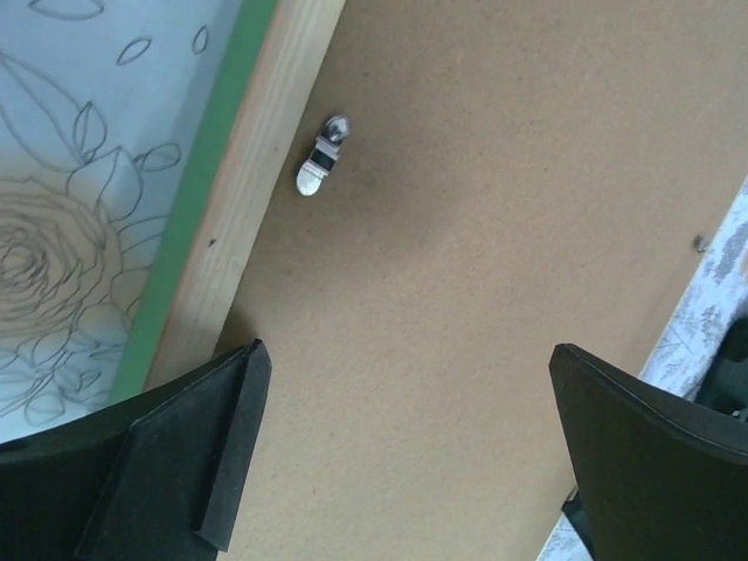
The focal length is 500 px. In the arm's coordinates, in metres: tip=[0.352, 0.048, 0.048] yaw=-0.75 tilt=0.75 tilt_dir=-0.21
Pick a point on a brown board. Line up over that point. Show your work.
Brown board: at (562, 122)
Where the gripper would land: (351, 305)
Gap right in the image: about 0.101 m
Gap up in the image: about 0.048 m
Image right, in the arm's axes = (cos(yaw), sin(yaw)) = (cos(-0.75), sin(-0.75)) = (0.732, -0.682)
Image up, in the arm's axes = (-sin(yaw), cos(yaw)) = (0.682, 0.732)
Move = gap right * image right + gap up * image up = 0.101 * (0.732, -0.682) + 0.048 * (0.682, 0.732) = (0.107, -0.034) m
New position = tip + move = (0.352, 0.048) + (0.107, -0.034) = (0.459, 0.014) m
Length of the move = sqrt(0.107^2 + (-0.034)^2) = 0.112 m
Already lined up (within 0.02 m)? 0.112 >= 0.02, so no
